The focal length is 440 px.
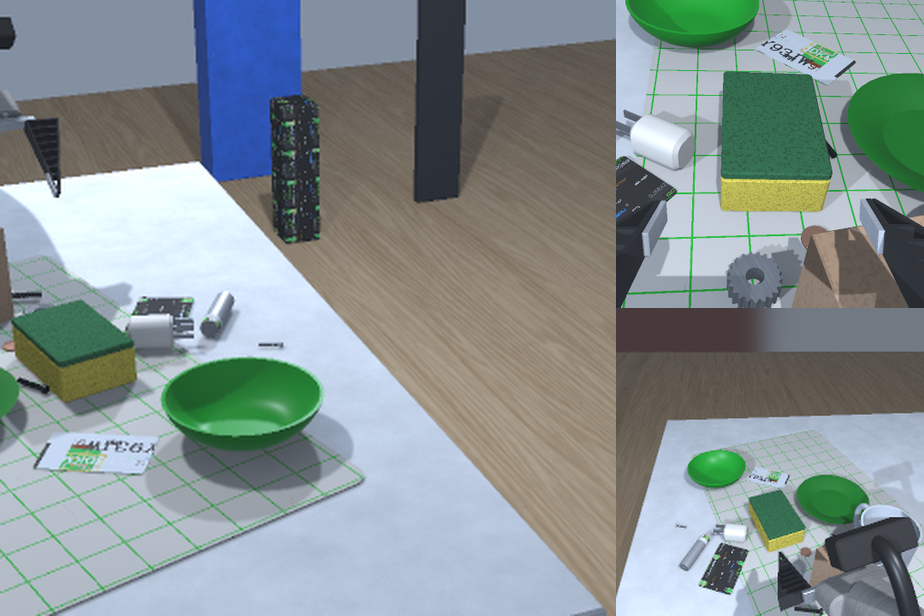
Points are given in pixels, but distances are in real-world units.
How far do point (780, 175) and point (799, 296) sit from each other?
83mm

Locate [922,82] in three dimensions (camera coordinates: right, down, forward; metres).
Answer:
(0.135, -0.063, 0.389)

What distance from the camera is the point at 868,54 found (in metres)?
0.45

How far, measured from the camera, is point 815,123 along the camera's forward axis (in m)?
0.30

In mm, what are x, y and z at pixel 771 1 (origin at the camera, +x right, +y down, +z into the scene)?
(1, -176, 507)

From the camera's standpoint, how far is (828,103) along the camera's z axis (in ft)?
1.25

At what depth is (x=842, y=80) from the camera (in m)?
0.41

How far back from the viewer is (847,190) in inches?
12.38

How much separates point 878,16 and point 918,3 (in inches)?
2.71

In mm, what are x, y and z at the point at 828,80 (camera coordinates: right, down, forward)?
(54, -67, 405)

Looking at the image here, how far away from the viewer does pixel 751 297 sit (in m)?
0.24

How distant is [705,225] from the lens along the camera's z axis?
0.28 metres

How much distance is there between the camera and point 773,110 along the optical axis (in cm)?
30.8

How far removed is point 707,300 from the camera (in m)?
0.25
